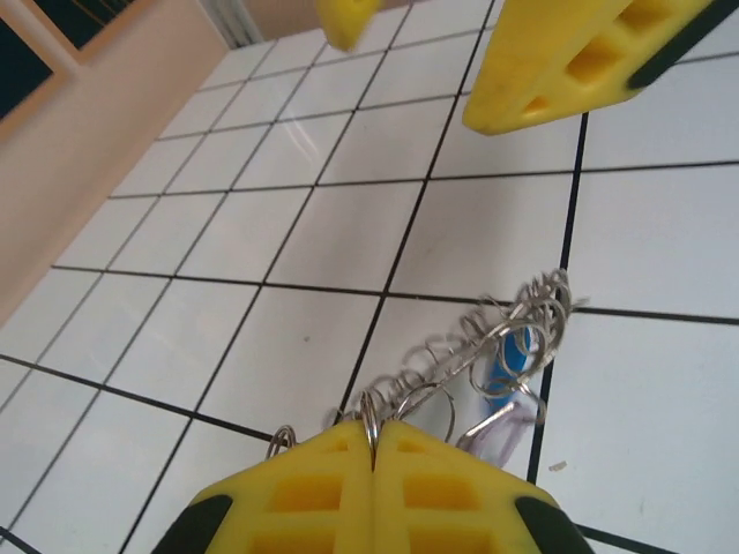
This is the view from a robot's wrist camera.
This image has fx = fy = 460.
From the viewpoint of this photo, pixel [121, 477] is 28cm away.
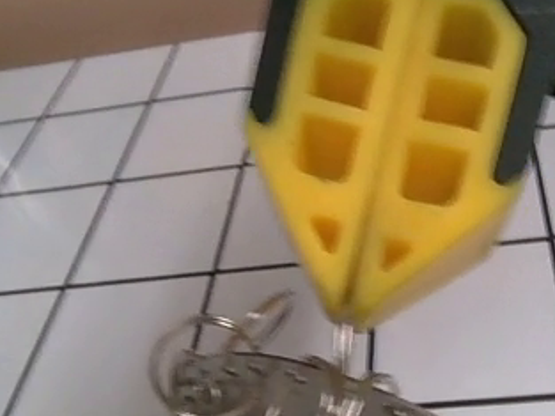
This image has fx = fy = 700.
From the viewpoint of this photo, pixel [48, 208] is 53cm away.
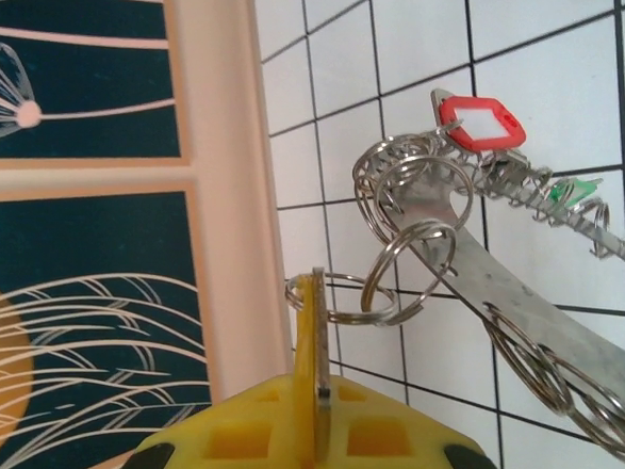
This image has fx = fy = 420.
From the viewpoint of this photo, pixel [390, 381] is 46cm away.
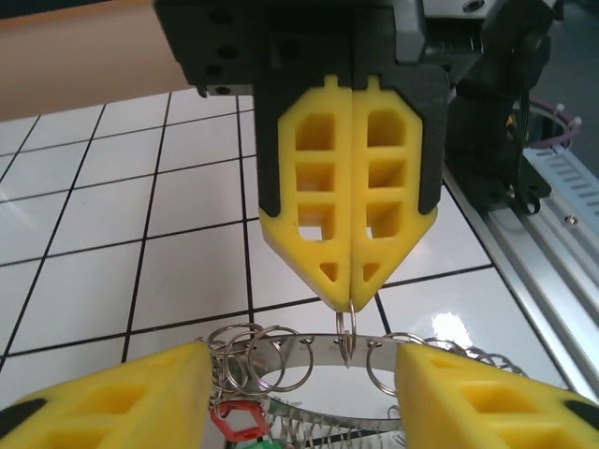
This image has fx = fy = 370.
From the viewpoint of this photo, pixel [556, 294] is 28cm away.
